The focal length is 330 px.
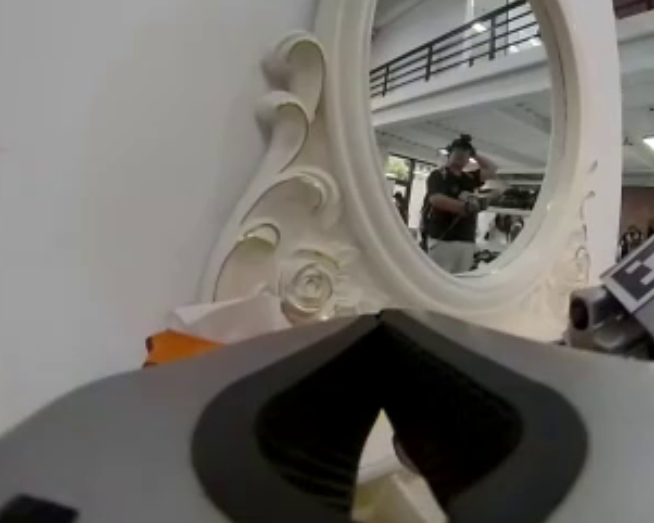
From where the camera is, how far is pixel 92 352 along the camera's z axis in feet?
0.918

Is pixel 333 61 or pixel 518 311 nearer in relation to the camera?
pixel 333 61

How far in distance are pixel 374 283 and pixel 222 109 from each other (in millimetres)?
228

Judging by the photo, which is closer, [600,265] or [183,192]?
[183,192]

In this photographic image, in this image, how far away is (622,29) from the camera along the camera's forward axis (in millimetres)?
1540

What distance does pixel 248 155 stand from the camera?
0.951ft

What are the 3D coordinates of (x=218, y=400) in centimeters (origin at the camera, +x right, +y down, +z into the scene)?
(-2.3, 3.1, 7.1)

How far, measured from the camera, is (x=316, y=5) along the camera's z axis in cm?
26.6

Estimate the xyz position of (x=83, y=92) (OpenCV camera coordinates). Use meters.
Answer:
(-0.213, -0.128, 0.222)

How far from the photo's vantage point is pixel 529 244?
0.472 metres

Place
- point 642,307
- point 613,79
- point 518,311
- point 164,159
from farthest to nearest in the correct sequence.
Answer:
1. point 613,79
2. point 518,311
3. point 164,159
4. point 642,307

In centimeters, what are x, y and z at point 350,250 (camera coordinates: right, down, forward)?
(2.4, -1.0, 32.8)

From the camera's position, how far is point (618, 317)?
0.445 ft

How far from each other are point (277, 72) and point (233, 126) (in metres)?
0.065

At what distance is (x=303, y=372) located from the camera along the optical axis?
0.277ft

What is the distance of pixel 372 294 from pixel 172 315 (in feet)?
0.646

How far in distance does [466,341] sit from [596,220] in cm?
70.4

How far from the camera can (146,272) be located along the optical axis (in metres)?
0.284

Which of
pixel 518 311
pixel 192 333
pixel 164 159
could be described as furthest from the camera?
pixel 518 311

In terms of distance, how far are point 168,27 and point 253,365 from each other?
0.976 feet

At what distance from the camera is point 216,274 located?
0.921 ft

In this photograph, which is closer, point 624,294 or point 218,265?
point 624,294

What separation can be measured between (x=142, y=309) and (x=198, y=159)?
14.5 centimetres
